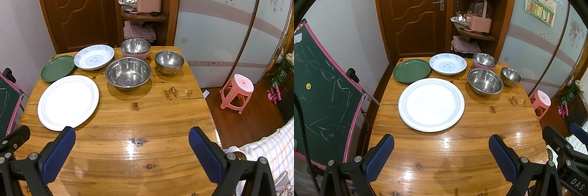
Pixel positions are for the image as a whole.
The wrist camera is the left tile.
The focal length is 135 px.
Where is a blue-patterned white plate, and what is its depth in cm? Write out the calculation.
Location: (94, 56)
Edges: (74, 65), (114, 50)
Apparent size = sqrt((114 - 74)**2 + (65 - 50)**2) = 43 px
Real size ~ 17.7 cm
Distance from the camera = focal length * real size / apparent size = 135 * 17.7 / 43 = 55.6 cm
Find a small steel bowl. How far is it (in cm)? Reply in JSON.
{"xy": [168, 61], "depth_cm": 48.8}
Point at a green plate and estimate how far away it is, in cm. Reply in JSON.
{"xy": [58, 68], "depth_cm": 53.2}
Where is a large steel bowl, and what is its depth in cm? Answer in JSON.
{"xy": [127, 73], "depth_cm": 48.2}
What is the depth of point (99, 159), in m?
0.294
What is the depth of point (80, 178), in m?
0.255
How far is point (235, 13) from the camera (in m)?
0.676
